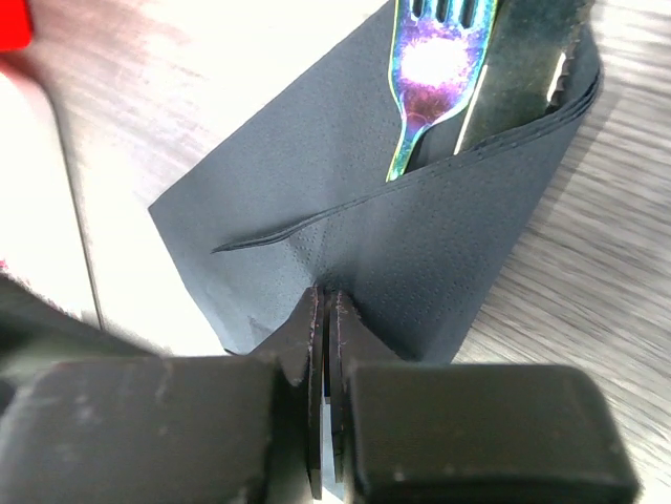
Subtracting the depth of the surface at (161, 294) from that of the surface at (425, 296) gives -11.9 cm.
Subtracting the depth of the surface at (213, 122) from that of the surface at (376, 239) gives -2.9 cm.
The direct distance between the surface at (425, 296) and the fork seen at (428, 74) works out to 6.3 cm.
